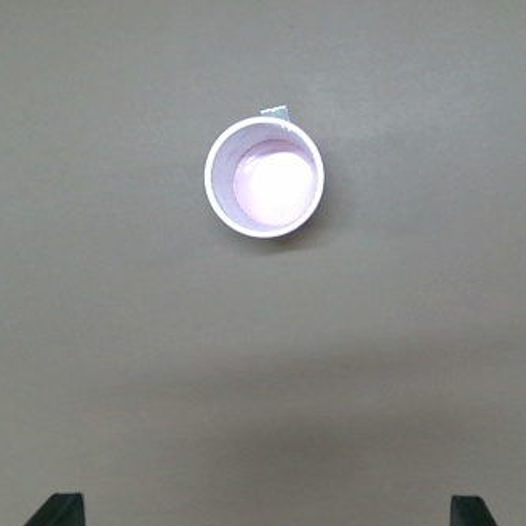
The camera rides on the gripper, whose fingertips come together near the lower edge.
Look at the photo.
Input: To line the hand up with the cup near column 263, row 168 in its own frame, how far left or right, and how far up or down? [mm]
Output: Left: 31 mm, up: 122 mm.
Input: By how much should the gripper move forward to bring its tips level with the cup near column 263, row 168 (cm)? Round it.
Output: Approx. 39 cm.
